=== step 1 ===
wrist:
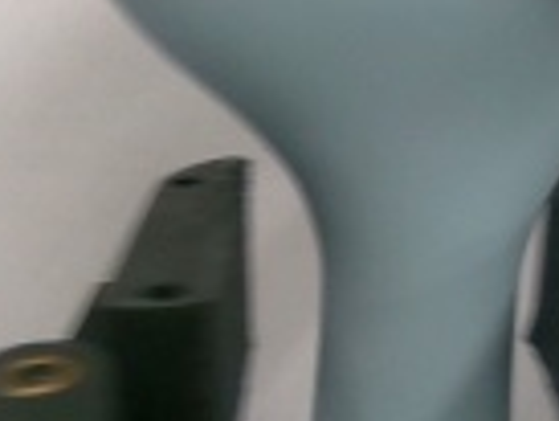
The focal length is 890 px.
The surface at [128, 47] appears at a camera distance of 8.2 inches.
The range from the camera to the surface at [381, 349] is 3.7 inches.
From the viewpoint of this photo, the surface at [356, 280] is 3.7 inches away.
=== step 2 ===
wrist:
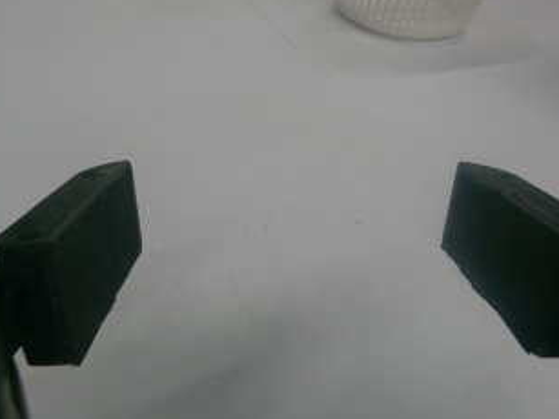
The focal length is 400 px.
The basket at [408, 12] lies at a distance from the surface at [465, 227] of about 10.5 inches.
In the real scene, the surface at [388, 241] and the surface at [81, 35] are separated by 9.1 inches, point to point.
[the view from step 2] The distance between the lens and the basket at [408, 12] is 11.9 inches.
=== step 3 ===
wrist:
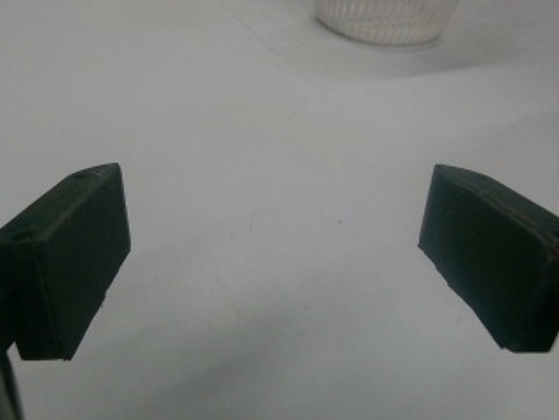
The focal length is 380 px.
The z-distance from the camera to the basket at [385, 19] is 12.1 inches.
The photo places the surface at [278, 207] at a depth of 7.0 inches.
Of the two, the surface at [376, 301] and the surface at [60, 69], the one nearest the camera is the surface at [376, 301].
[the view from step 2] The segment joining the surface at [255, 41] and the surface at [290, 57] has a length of 1.2 inches.
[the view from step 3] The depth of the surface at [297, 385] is 4.8 inches.
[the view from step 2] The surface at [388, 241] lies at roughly 6.7 inches from the camera.
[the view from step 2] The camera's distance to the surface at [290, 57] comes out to 10.8 inches.
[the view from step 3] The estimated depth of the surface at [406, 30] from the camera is 12.6 inches.
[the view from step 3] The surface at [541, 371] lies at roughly 5.6 inches from the camera.
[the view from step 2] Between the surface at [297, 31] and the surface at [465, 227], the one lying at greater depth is the surface at [297, 31].
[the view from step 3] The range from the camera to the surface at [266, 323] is 5.4 inches.
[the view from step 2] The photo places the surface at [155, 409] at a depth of 4.4 inches.
